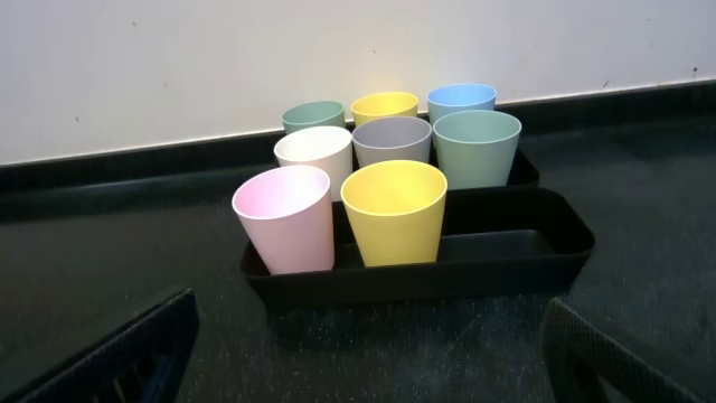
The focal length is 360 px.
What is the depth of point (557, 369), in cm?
8.2
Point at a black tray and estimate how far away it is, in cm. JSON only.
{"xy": [518, 239], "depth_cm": 31.8}
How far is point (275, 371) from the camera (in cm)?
25.1
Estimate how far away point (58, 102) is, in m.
0.479
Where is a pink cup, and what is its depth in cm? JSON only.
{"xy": [282, 199], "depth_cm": 29.5}
